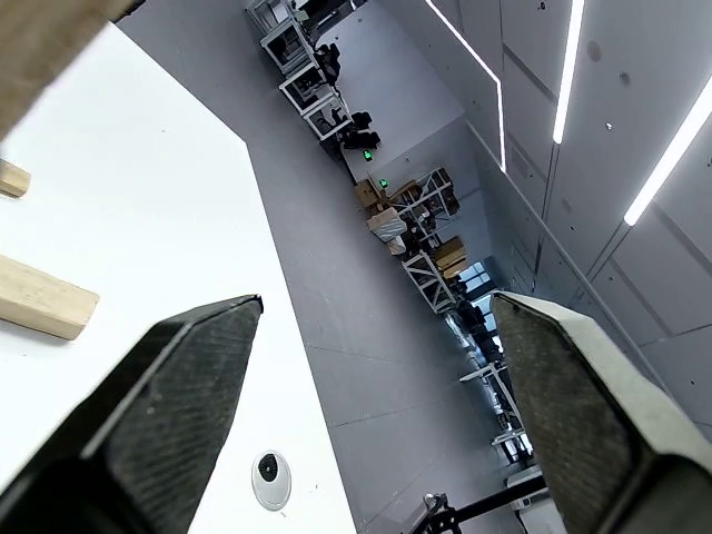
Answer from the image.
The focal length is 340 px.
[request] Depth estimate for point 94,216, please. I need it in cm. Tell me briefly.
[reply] Somewhere near 33.7 cm.
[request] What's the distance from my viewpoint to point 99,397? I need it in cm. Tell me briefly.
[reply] Estimated at 5.0 cm.
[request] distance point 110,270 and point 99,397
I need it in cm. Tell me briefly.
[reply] roughly 33.8 cm
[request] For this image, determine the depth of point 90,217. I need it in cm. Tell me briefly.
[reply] Depth: 33.4 cm.
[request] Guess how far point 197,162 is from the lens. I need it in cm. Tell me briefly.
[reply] About 58.0 cm from the camera.
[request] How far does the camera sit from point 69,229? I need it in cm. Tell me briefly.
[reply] Close to 30.6 cm.
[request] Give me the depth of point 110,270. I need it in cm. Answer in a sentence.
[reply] It's 32.0 cm away.
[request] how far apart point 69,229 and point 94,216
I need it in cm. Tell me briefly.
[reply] Estimated: 3.6 cm.
